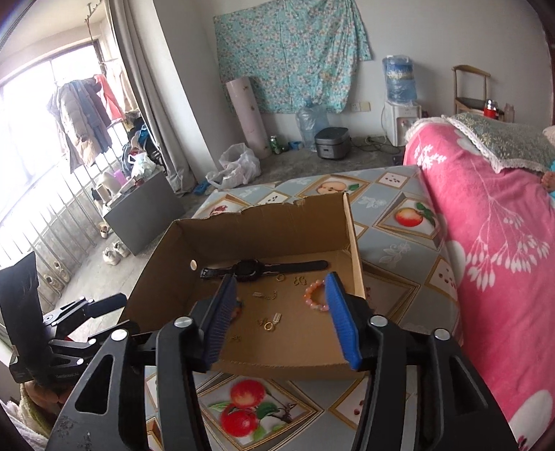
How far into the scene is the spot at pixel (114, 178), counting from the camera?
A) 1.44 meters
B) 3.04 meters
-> A)
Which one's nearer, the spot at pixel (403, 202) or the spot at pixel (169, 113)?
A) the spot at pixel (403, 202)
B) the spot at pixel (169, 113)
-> A)
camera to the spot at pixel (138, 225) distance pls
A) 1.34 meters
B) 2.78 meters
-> A)
